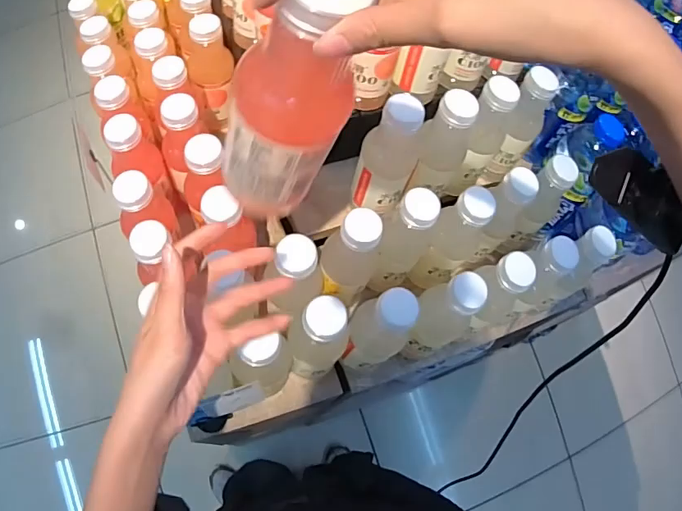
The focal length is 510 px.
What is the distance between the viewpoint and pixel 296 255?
47.0cm

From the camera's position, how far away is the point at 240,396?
1.522ft

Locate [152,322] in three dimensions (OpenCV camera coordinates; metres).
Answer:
(-0.113, 0.040, 0.289)

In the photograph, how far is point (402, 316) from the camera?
0.47m

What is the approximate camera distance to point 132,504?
11.25 inches

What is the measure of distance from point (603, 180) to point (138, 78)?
61.6 cm

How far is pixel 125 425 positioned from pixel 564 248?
46.5 cm

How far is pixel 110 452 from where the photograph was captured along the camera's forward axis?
0.905ft

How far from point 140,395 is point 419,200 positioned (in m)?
0.33

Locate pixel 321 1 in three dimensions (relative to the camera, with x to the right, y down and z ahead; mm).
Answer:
(-4, -98, 177)

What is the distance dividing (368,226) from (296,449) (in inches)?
40.21

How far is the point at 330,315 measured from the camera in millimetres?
451

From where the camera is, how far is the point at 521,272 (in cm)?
49.8

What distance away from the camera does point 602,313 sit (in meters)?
1.80

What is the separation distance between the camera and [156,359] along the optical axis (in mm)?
284

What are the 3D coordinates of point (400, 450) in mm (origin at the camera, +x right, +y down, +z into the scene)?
(201, 594, 1482)
